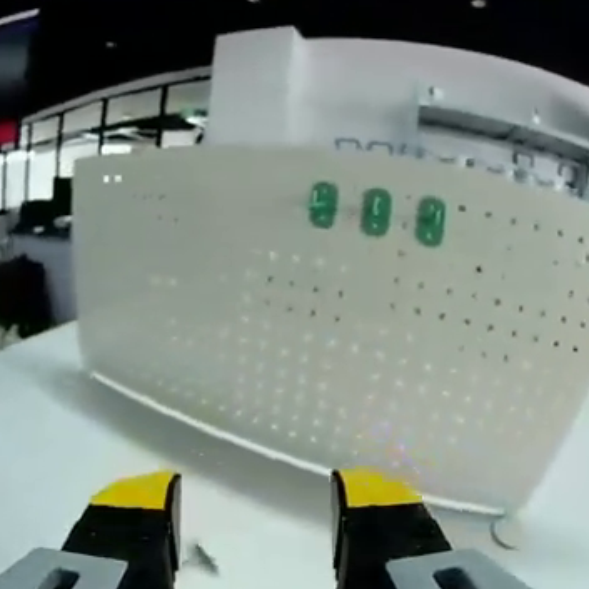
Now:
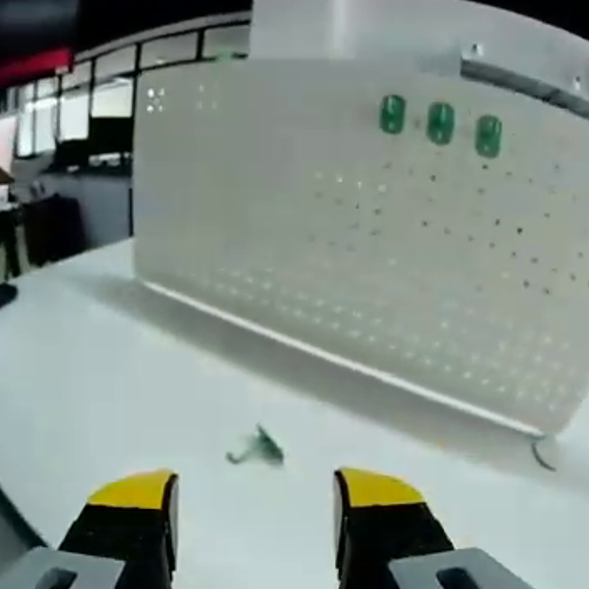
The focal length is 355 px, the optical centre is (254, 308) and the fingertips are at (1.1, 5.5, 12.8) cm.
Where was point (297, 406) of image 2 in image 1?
[237, 511]
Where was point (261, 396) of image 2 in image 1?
[200, 501]
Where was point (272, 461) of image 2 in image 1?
[208, 571]
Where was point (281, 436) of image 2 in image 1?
[214, 546]
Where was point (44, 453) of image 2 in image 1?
out of view
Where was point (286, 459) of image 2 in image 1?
[223, 567]
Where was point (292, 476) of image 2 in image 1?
[231, 581]
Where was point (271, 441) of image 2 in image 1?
[204, 553]
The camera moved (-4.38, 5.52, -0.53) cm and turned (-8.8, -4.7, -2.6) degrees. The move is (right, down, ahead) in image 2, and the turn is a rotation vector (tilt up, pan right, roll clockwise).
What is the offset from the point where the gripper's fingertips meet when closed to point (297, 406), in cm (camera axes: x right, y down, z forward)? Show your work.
Match in image 1: (237, 511)
Lens distortion: too large to triangulate
Estimated depth ≈ 37.5 cm
Right of the camera ≈ 4.7 cm
Down from the camera ≈ 10.7 cm
Offset = (right, down, depth) - fingertips = (4.7, 10.7, 37.5) - (1.1, 5.5, 12.8) = (3.6, 5.2, 24.7) cm
Is that point where the fingertips would close? no
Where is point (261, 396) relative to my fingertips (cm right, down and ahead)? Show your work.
Match in image 1: (200, 501)
Lens distortion: too large to triangulate
Estimated depth ≈ 38.7 cm
Right of the camera ≈ 0.7 cm
Down from the camera ≈ 9.8 cm
Offset = (right, down, depth) - fingertips = (0.7, 9.8, 38.7) - (1.1, 5.5, 12.8) = (-0.4, 4.3, 25.9) cm
Is that point where the fingertips would close? no
